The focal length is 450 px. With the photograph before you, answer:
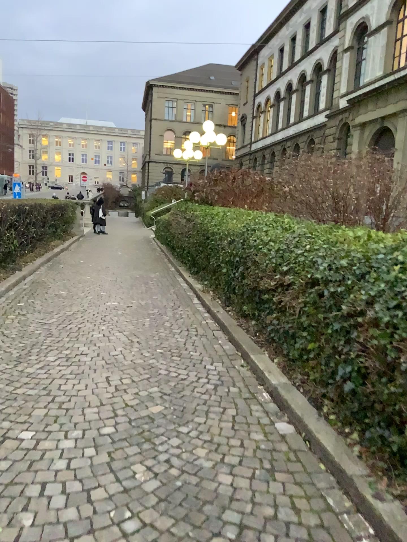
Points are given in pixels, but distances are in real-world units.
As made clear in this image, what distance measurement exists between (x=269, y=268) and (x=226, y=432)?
7.76 ft

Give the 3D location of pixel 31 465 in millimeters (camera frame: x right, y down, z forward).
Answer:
(-936, 1101, 2455)

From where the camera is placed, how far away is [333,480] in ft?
7.95

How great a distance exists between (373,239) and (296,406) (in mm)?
1561

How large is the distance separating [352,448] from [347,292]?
1.12 meters

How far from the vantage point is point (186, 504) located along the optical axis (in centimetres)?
219

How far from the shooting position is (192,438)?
2.82 m

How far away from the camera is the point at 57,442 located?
2689 millimetres

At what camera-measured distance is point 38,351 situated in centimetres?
430

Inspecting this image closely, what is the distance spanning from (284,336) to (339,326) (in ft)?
3.27

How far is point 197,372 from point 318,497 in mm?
1784

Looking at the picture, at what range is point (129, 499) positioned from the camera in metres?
2.21

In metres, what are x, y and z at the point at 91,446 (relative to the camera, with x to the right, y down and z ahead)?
(-0.66, 1.08, 2.66)

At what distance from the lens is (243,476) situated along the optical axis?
96.3 inches

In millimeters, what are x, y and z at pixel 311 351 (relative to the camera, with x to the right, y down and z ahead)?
(865, 687, 3559)

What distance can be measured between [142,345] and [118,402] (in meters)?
1.34

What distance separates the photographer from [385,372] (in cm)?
259

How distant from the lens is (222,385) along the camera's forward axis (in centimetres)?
369
